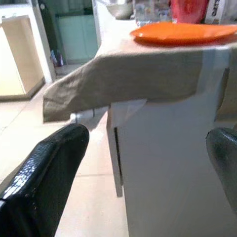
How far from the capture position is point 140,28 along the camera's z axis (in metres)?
0.455

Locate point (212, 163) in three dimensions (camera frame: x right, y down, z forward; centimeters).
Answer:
(4.8, 2.3, 9.9)

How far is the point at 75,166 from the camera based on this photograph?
92 mm

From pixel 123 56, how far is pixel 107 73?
1.47 inches

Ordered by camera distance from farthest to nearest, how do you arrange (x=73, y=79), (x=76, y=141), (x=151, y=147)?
(x=151, y=147) > (x=73, y=79) > (x=76, y=141)

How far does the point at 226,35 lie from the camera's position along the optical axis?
1.128ft

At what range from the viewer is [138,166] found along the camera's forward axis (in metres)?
0.475

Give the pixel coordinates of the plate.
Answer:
(186, 33)

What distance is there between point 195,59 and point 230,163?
272 millimetres

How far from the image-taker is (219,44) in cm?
32.6

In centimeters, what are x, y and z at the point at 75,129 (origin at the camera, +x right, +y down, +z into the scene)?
(-2.0, 0.5, 9.5)

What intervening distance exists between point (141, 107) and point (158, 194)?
0.982 ft

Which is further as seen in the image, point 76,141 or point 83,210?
point 83,210

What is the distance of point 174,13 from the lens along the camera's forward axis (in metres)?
0.598

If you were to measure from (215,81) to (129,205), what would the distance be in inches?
16.18

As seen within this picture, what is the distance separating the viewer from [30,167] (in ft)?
0.216

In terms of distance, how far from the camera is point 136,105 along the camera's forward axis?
13.95 inches

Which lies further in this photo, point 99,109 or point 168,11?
point 168,11
